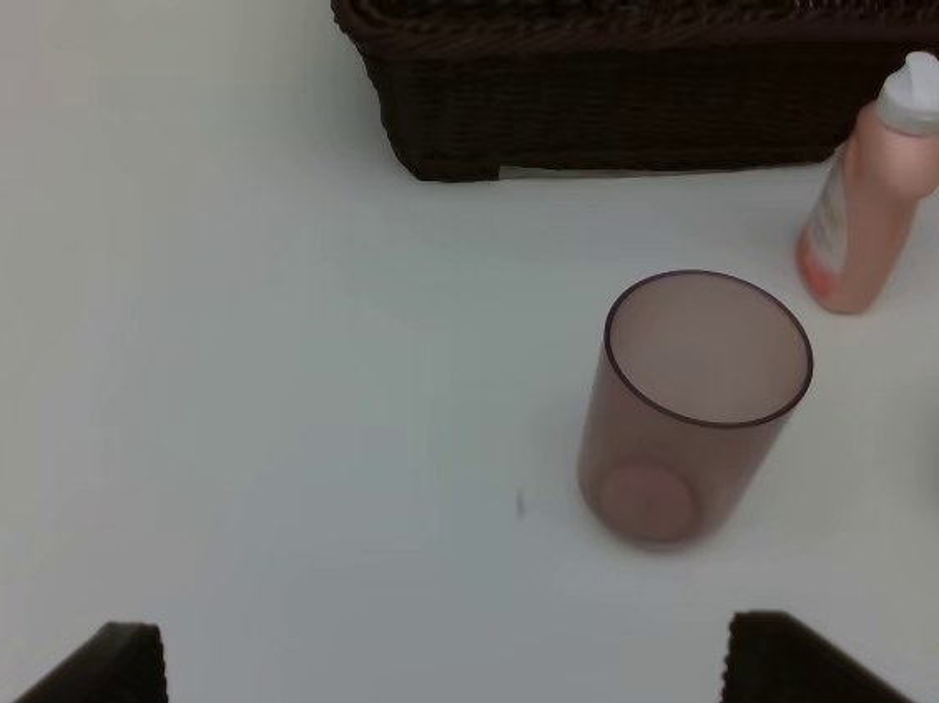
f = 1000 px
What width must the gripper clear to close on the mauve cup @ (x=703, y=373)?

About 6.5 centimetres across.

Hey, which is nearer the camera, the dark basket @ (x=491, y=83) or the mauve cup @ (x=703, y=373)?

Should be the mauve cup.

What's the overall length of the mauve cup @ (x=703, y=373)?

It measures roughly 10.5 centimetres.

